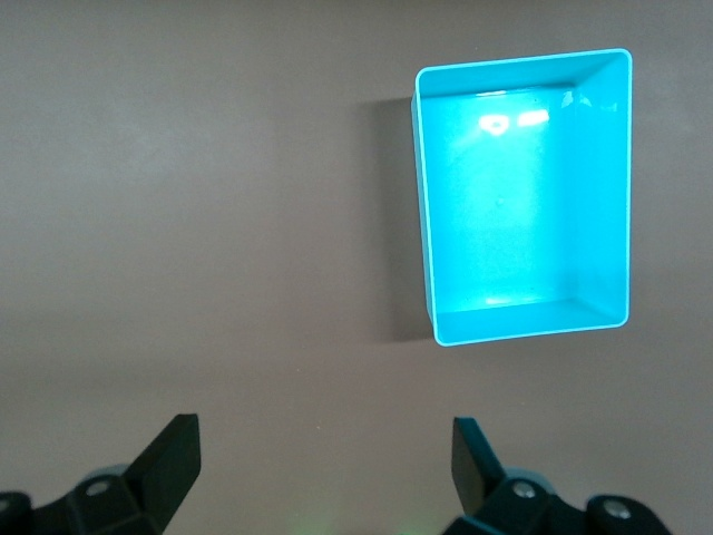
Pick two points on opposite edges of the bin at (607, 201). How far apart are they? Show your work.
Actual span: about 32.2 cm
Edges: (518, 60), (543, 334)
Span in pixels = sqrt((543 - 518)^2 + (334 - 60)^2) = 275 px
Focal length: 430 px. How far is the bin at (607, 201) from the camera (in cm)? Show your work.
Distance from the camera = focal length * actual span / span in pixels = 430 * 32.2 / 275 = 50.3 cm
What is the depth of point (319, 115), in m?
0.57
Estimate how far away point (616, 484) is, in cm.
67.9
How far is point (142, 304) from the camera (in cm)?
60.7
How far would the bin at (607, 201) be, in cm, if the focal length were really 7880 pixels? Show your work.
Distance from the camera = focal length * actual span / span in pixels = 7880 * 32.2 / 275 = 922.7 cm
